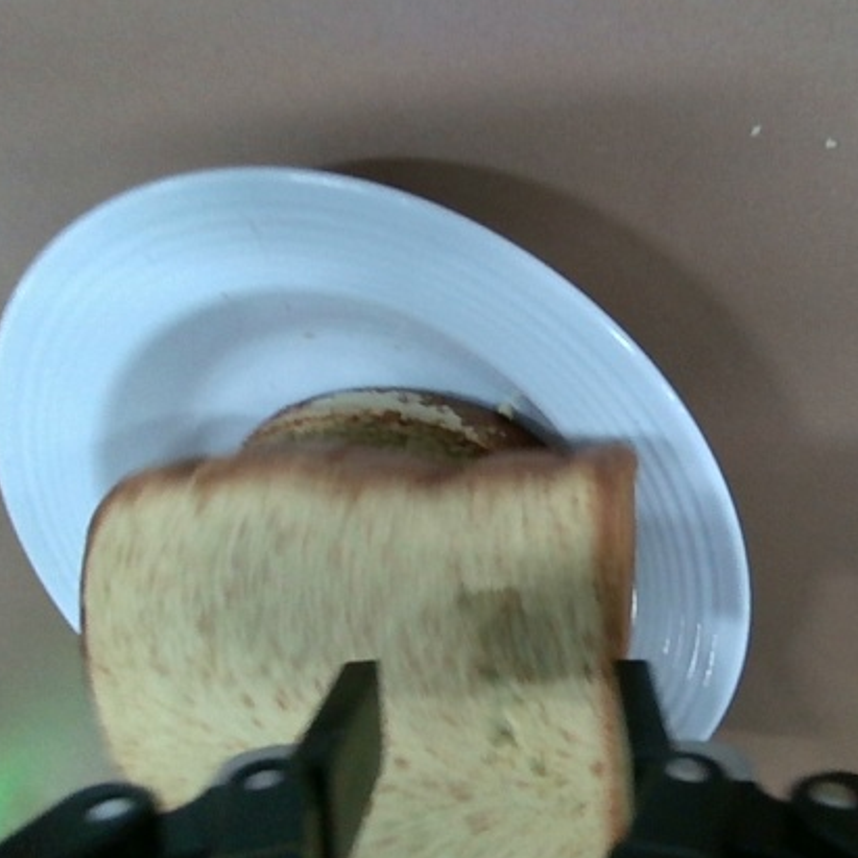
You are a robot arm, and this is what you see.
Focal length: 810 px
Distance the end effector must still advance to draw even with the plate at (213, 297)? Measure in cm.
Around 3.8 cm.
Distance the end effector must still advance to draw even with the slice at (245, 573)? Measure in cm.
Around 1.3 cm.
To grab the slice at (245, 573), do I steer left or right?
Left.
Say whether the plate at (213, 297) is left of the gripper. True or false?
True.
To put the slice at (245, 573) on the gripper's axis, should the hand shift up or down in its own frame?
Up.
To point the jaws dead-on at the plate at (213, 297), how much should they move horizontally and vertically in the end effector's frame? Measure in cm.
6.9 cm left, 8.1 cm up.
